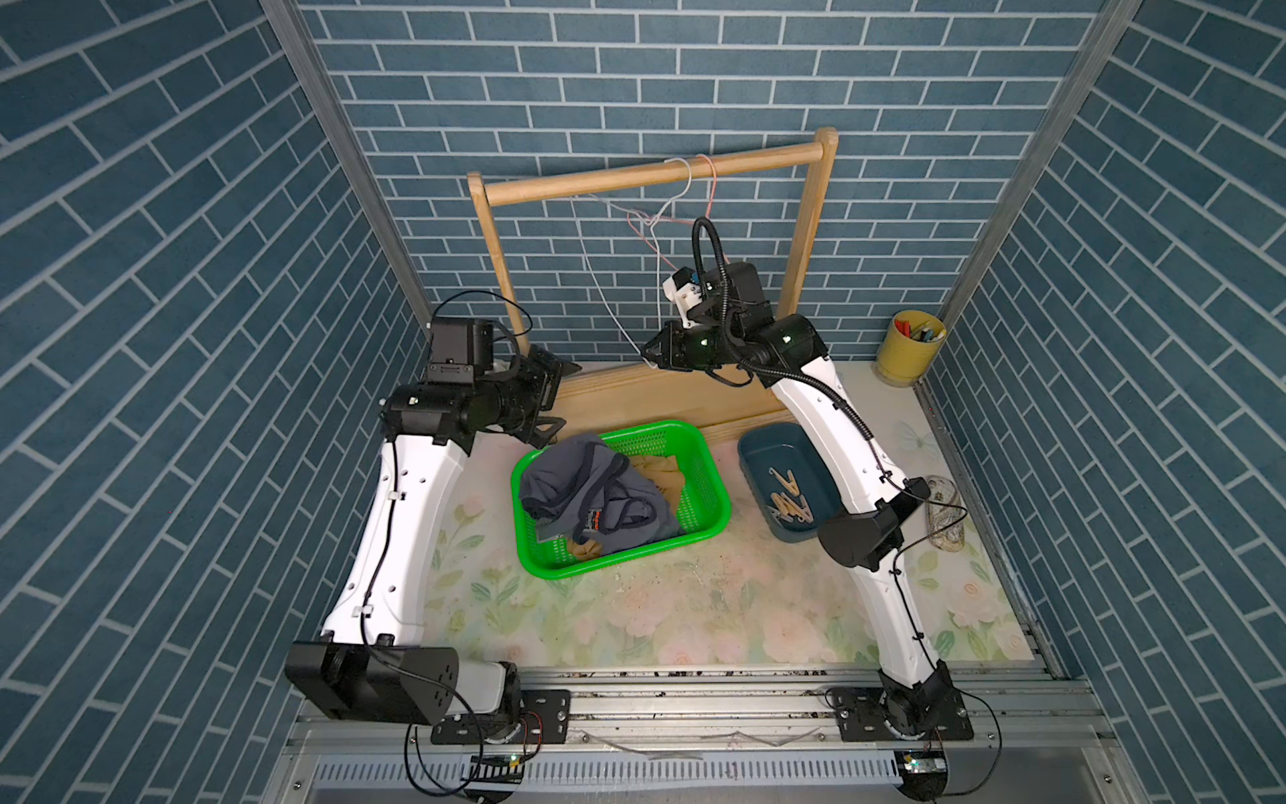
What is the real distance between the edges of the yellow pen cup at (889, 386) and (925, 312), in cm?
18.5
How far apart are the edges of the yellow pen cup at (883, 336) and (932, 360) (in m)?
0.12
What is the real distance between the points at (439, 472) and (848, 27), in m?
0.84
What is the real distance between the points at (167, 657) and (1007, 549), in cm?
130.1
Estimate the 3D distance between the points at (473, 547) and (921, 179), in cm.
108.4
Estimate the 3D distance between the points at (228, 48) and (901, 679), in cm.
120.2
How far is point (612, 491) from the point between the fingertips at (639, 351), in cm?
25.8
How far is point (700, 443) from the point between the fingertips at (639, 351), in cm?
28.4
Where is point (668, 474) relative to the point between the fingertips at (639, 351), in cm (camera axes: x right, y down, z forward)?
4.5, 21.9, 21.7
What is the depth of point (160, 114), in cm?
54.9
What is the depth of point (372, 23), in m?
0.73
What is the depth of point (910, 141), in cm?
86.3
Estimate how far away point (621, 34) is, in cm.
73.9
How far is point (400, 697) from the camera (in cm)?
38.9
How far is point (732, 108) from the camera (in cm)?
82.1
